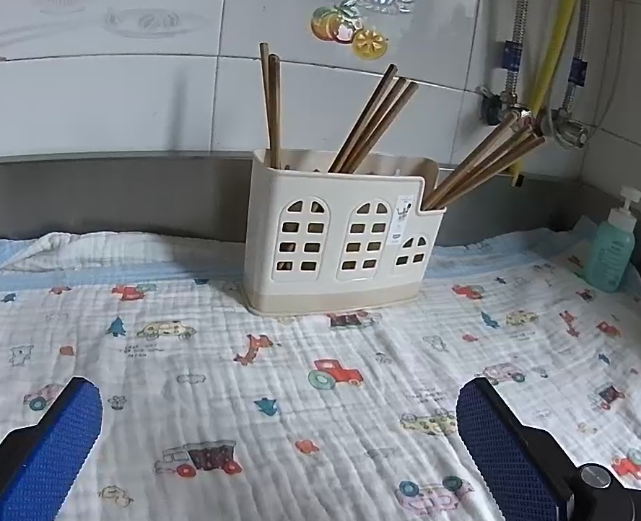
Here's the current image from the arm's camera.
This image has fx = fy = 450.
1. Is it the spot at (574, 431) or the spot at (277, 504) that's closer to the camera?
The spot at (277, 504)
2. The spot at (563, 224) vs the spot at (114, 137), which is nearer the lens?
The spot at (114, 137)
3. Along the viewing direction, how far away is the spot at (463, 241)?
Approx. 64.6cm
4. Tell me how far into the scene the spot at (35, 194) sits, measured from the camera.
Approx. 40.2cm
